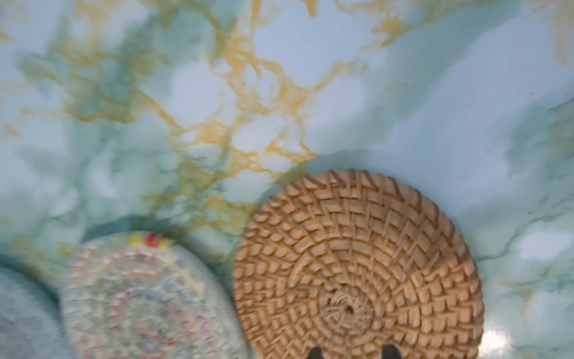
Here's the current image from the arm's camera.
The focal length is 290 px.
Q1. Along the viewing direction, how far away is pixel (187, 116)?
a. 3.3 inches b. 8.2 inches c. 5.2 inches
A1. c. 5.2 inches

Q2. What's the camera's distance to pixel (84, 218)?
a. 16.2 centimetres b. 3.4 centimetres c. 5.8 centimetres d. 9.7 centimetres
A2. a. 16.2 centimetres

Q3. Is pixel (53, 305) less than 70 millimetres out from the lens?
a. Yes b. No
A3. b. No

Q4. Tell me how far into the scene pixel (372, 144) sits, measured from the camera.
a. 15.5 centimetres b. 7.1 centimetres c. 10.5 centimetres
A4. c. 10.5 centimetres

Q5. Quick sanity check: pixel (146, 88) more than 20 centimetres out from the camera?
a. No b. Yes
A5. a. No

